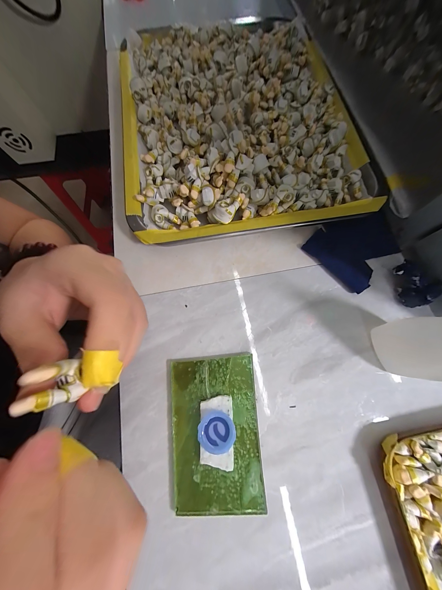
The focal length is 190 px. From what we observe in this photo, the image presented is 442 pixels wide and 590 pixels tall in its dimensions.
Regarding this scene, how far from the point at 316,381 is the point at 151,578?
173 mm

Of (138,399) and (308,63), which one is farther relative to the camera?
(308,63)

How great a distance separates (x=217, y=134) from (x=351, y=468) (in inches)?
12.58

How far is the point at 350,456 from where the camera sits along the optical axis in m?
0.14

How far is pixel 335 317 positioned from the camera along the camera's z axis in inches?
6.84

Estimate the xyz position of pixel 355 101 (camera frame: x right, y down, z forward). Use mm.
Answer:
(194, -280, 272)

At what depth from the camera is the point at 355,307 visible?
177 millimetres

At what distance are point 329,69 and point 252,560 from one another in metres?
0.48

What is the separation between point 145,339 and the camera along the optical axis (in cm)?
16.9

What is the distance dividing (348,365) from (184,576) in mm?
188

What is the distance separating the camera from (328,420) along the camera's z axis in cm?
15.0

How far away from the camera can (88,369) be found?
0.08 m

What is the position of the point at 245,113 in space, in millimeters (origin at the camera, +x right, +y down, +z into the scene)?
(30, -216, 224)

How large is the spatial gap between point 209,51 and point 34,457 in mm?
412

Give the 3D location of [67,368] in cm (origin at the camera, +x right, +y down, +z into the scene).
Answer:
(-7.0, 3.3, 8.5)

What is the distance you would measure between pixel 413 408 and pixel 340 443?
2.68 inches

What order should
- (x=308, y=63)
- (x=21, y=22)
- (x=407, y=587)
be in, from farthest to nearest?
(x=21, y=22) > (x=308, y=63) > (x=407, y=587)

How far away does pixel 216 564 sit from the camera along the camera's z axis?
0.415ft

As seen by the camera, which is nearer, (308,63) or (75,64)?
(308,63)

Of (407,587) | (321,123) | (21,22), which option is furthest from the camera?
(21,22)

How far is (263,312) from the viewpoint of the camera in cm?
17.7

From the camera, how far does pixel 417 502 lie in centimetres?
12.8

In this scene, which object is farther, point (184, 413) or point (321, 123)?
point (321, 123)
